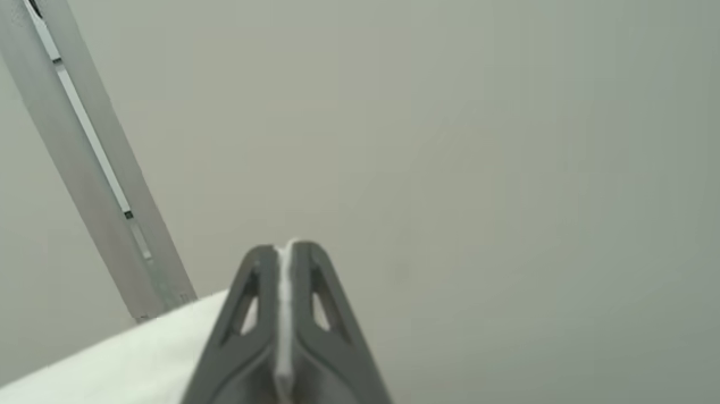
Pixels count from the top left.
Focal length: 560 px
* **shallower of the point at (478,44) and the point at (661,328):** the point at (478,44)
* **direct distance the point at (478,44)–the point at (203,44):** 21.1 centimeters
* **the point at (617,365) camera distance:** 54.2 centimeters
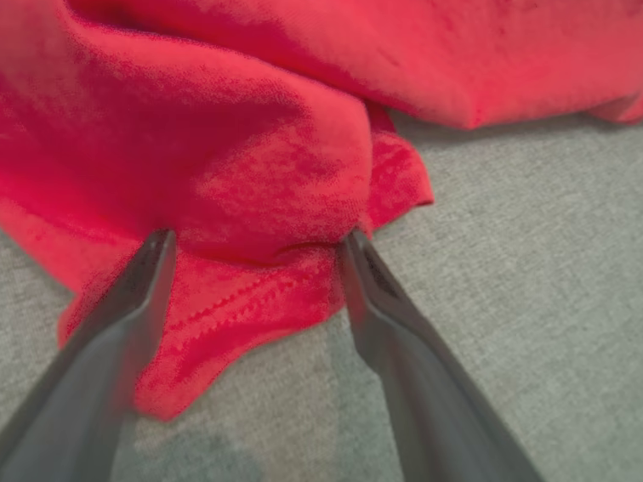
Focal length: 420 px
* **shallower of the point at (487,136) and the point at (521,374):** the point at (521,374)
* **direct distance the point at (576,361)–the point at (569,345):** 0.6 centimeters
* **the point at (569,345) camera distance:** 15.3 centimeters
